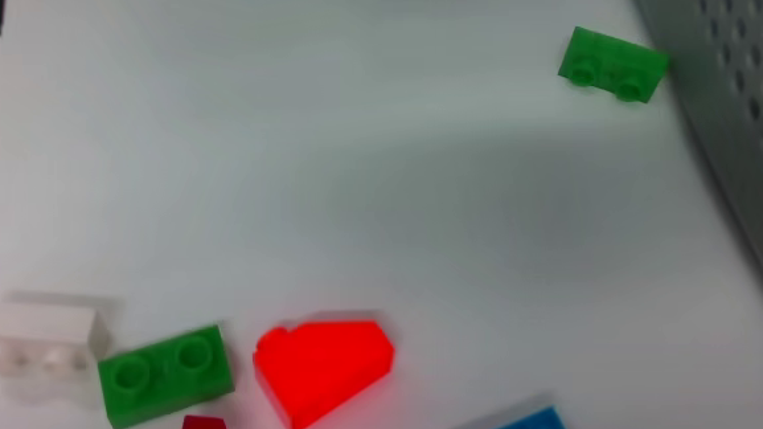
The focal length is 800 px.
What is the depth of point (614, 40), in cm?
26.5
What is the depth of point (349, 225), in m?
0.236
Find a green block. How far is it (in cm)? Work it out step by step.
Pixel: (161, 378)
Opposite edges: (104, 397), (225, 356)
Apparent span = sqrt((225 - 104)**2 + (397 - 356)**2) = 128 px
Physical span ~ 3.0 cm
Distance = focal length * physical span / apparent span = 800 * 3.0 / 128 = 18.8 cm
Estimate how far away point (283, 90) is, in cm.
26.6
